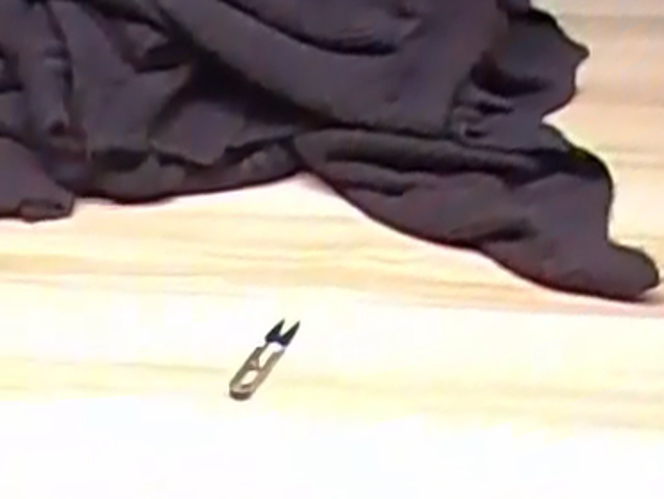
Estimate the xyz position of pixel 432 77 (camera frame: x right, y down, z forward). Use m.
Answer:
(0.096, -0.165, 1.161)

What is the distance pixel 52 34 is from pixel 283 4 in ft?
0.73

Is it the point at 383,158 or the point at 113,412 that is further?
the point at 383,158

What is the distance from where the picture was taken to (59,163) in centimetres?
109.8

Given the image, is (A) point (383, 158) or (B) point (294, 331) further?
(A) point (383, 158)

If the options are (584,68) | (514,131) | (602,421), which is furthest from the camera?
(584,68)

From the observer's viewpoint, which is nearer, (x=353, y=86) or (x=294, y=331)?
(x=294, y=331)

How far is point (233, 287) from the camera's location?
3.278 feet

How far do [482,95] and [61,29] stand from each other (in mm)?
413

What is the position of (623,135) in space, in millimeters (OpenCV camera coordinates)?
(290, -115, 1225)

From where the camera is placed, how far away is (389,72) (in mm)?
1144

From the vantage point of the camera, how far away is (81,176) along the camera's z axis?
1097 mm

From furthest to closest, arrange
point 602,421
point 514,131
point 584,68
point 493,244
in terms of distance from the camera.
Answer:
1. point 584,68
2. point 514,131
3. point 493,244
4. point 602,421

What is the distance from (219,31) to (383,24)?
0.522 ft

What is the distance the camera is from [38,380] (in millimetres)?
947

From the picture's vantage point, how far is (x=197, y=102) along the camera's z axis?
44.22 inches

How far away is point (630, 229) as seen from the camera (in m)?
1.09

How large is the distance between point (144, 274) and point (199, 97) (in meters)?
0.20

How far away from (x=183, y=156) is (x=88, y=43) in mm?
139

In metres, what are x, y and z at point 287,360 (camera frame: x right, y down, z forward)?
(-0.036, 0.088, 0.948)

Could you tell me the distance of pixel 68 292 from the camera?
1.00 metres

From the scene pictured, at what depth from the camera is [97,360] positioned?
3.108 feet

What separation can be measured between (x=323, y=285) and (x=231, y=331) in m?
0.10
